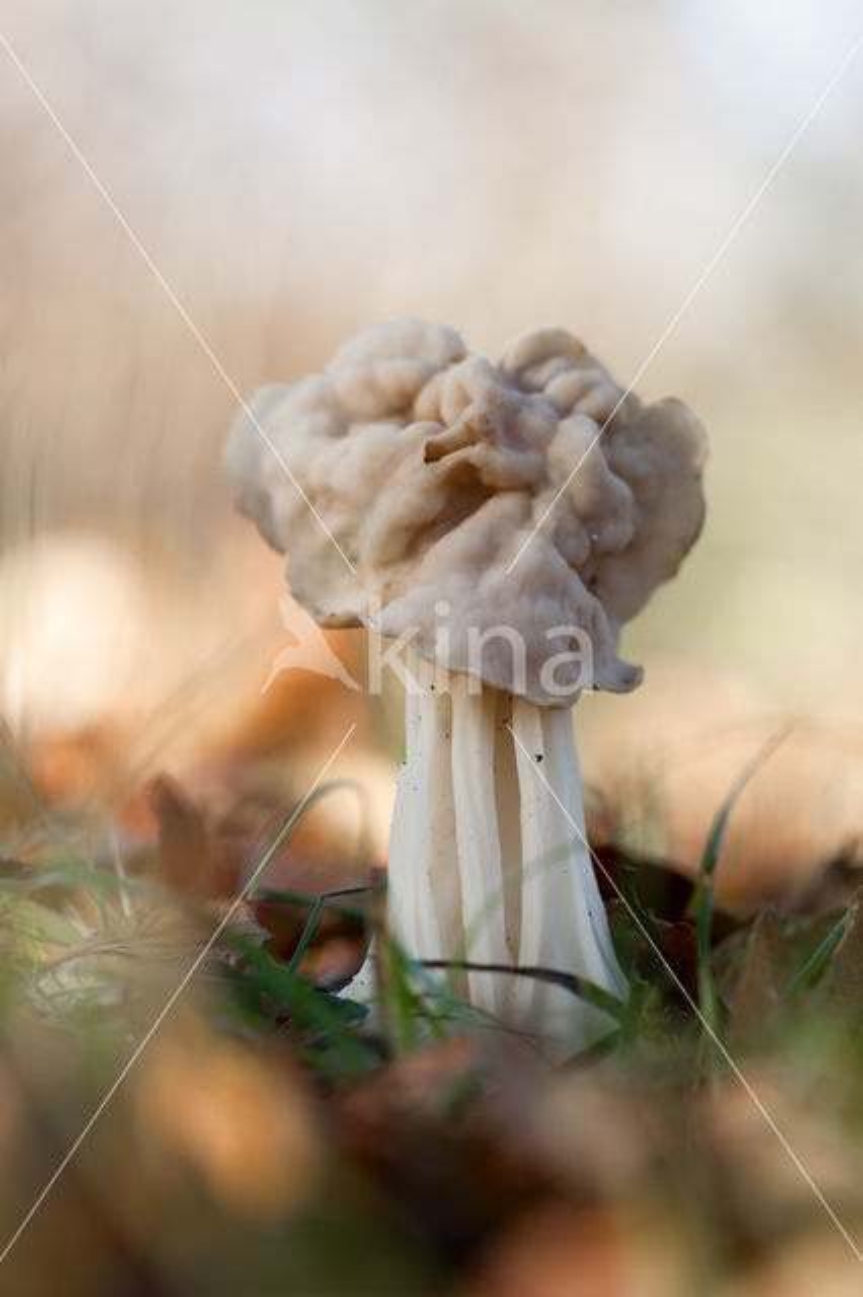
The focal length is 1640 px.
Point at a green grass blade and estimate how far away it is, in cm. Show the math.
Pixel: (817, 959)
Edges: (789, 998), (849, 910)
Apparent size = √((849 − 789)² + (998 − 910)²) = 107 px
True size ≈ 1.2 cm
Depth = focal length × true size ÷ apparent size = 1640 × 1.2 ÷ 107 = 18.4 cm
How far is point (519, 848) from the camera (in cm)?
21.6
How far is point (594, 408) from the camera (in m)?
0.21
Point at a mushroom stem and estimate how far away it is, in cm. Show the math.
Pixel: (497, 854)
Edges: (440, 667), (558, 1048)
Apparent size = √((558 − 440)² + (1048 − 667)²) = 399 px
True size ≈ 5.1 cm
Depth = focal length × true size ÷ apparent size = 1640 × 5.1 ÷ 399 = 21.0 cm
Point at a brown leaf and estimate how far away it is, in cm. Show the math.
Pixel: (183, 842)
Edges: (159, 775), (203, 894)
Apparent size = √((203 − 159)² + (894 − 775)²) = 127 px
True size ≈ 2.1 cm
Depth = focal length × true size ÷ apparent size = 1640 × 2.1 ÷ 127 = 27.1 cm
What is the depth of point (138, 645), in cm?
27.4
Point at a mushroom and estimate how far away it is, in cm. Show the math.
Pixel: (481, 619)
Edges: (444, 327), (541, 1038)
Apparent size = √((541 − 444)² + (1038 − 327)²) = 718 px
True size ≈ 9.2 cm
Depth = focal length × true size ÷ apparent size = 1640 × 9.2 ÷ 718 = 21.0 cm
